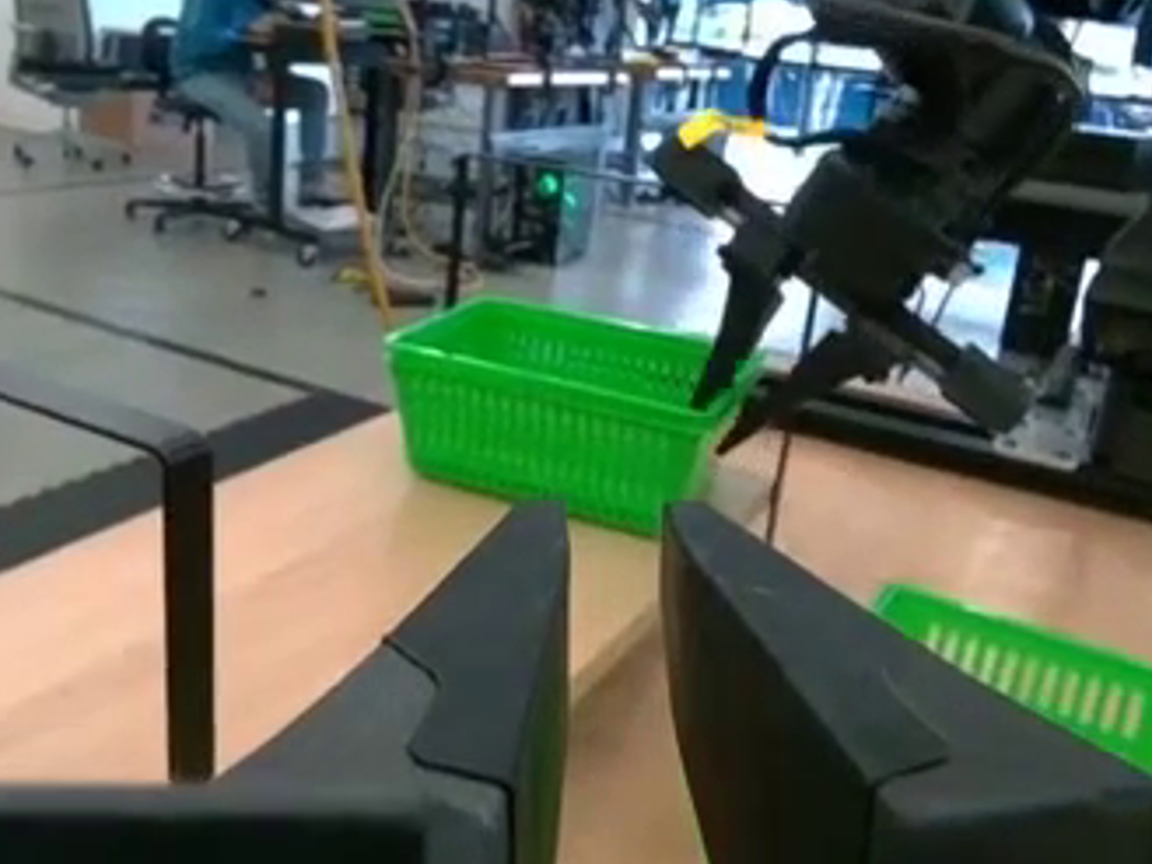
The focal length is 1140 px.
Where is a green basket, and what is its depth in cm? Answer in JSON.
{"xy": [537, 386], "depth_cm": 49.2}
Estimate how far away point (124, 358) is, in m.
3.412
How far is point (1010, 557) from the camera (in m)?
0.607
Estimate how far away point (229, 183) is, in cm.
509.3
